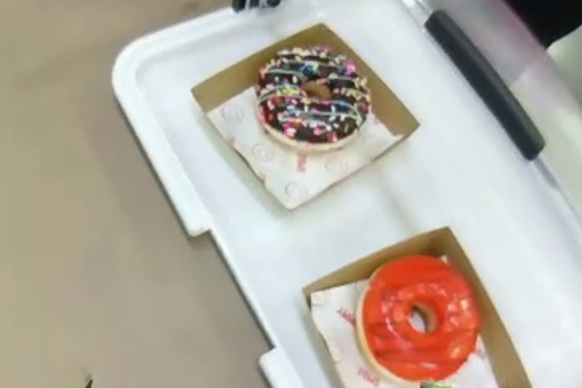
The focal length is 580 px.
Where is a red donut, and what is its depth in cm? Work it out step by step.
Position in the image: (409, 286)
Edges: (418, 255), (418, 380)
Size in the image = 380 - 255 = 125 px
Actual size ≈ 8.9 cm
Distance = focal length · actual size / size in the image = 580 · 8.9 / 125 = 41.3 cm
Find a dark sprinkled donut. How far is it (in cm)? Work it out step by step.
Position in the image: (313, 90)
Edges: (258, 96), (369, 96)
Size in the image = 369 - 258 = 111 px
Actual size ≈ 8.9 cm
Distance = focal length · actual size / size in the image = 580 · 8.9 / 111 = 46.5 cm
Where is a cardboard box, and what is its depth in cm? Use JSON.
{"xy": [438, 242], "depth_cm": 42.5}
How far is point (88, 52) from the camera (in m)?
0.493
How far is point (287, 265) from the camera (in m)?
0.432
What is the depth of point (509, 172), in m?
0.484
